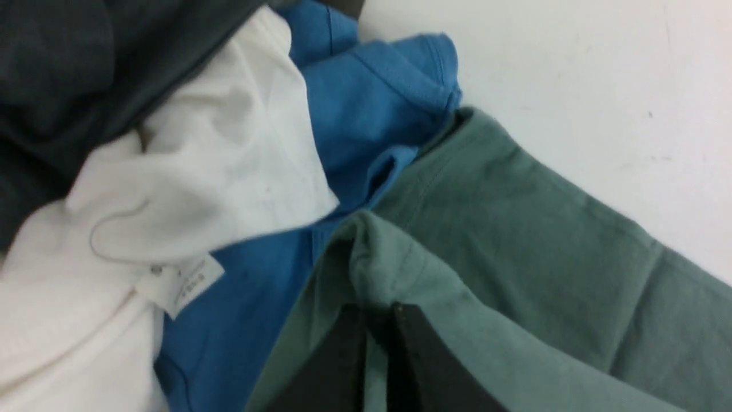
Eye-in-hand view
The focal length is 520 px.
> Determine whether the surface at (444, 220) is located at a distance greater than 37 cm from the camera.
No
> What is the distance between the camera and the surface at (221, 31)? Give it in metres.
About 0.179 m
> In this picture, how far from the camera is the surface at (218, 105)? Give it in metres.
About 0.178 m
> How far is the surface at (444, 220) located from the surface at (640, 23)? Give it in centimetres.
About 15.3 cm
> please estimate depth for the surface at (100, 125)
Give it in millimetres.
About 168 mm
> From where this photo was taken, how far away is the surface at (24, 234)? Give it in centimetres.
About 15.4 cm
